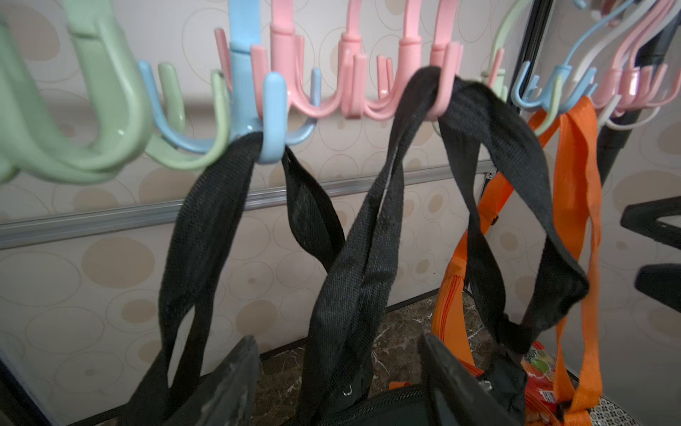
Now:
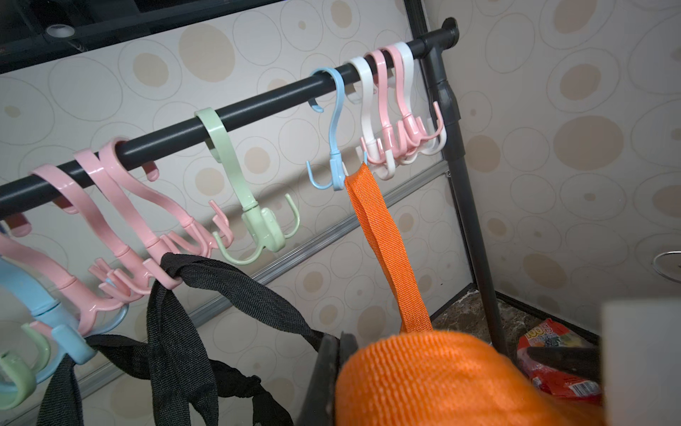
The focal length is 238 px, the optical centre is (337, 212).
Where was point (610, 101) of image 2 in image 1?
out of view
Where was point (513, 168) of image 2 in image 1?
hidden
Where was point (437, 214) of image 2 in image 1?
[461, 209]
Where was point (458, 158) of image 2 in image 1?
[613, 148]
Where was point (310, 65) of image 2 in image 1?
out of view
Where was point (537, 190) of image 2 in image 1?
hidden
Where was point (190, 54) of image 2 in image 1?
out of view
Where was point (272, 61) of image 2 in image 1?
out of view
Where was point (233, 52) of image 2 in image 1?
out of view
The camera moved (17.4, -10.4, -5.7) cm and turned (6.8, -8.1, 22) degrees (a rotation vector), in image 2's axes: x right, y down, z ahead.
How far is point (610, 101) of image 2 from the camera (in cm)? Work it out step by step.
Same point in image 1: out of view, so can't triangulate
Depth ≈ 42.6 cm
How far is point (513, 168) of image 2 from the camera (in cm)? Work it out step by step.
Same point in image 1: hidden, so can't triangulate
Depth ≈ 62.7 cm
